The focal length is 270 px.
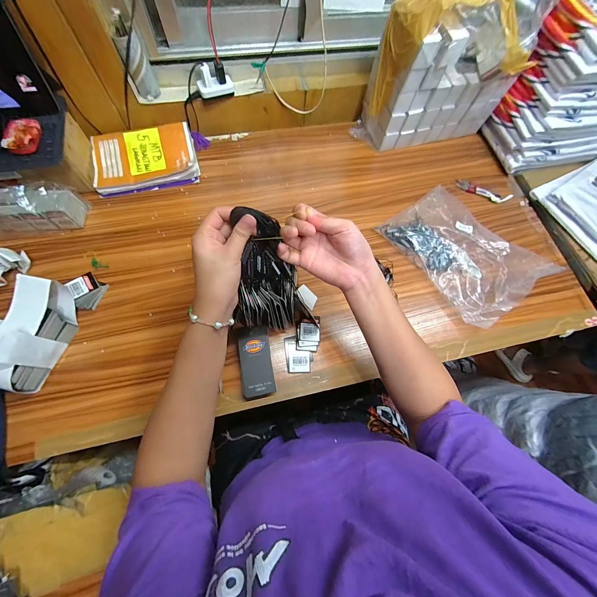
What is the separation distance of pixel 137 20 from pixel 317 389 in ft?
2.424

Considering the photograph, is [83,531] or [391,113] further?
[391,113]

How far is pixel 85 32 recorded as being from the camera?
44.8 centimetres

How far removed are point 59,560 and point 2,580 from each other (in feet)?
0.177

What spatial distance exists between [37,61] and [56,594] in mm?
785

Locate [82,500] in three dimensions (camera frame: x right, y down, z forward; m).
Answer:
(-0.301, 0.281, 0.372)

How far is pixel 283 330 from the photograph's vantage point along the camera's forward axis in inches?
19.11

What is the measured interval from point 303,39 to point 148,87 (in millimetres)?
341

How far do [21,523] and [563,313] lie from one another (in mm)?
947

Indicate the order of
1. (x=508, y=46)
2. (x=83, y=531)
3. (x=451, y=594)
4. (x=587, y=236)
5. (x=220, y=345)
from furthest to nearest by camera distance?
(x=587, y=236) > (x=508, y=46) > (x=83, y=531) > (x=220, y=345) > (x=451, y=594)

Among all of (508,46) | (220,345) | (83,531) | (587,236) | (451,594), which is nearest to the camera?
(451,594)

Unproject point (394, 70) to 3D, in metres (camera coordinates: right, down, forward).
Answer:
(0.188, -0.448, 0.524)

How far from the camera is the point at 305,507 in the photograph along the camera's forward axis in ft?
0.807

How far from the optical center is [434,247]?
1.733ft

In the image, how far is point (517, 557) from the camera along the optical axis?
6.68 inches

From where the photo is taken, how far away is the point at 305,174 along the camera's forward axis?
61.4 cm

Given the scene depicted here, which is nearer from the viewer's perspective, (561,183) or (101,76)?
(101,76)

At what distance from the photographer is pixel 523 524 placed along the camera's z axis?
0.627ft

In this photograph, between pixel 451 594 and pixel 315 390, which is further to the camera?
pixel 315 390

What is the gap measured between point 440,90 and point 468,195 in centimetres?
22.6

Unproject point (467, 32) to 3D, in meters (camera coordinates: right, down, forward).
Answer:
(0.282, -0.445, 0.446)

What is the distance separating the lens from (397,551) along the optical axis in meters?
0.189

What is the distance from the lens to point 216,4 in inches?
20.45
